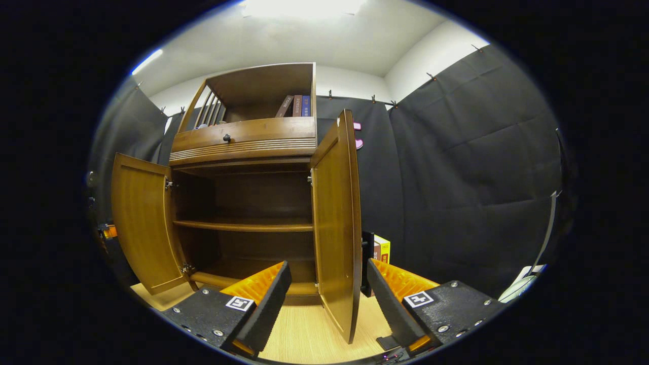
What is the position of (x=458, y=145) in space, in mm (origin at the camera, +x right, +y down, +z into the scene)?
(754, -266, 667)

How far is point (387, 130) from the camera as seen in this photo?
1161mm

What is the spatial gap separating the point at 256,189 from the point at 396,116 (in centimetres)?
125.3

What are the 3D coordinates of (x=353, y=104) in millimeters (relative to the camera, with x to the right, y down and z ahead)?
(230, -767, 1165)

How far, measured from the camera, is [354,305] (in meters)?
0.179

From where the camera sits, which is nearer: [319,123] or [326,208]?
[326,208]

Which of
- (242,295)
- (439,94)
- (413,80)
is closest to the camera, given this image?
(242,295)

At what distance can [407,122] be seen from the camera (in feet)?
3.470

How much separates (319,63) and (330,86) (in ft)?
2.033

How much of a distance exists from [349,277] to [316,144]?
16.83 inches

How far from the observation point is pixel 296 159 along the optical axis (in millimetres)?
490

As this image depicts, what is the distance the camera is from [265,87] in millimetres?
715

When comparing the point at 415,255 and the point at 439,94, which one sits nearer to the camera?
the point at 439,94

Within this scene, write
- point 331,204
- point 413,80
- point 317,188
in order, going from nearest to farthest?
1. point 331,204
2. point 317,188
3. point 413,80

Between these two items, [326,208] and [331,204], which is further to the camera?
[326,208]

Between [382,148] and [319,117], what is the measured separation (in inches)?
20.95

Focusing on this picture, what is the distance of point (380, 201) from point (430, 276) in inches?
28.45

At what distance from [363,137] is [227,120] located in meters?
0.973

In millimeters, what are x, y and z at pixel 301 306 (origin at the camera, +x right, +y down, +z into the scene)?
(-95, 536, 463)

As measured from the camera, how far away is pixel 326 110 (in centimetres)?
110.7

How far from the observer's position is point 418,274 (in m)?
0.862

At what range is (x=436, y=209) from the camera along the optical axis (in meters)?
0.830

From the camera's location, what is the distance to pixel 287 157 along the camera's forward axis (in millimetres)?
483
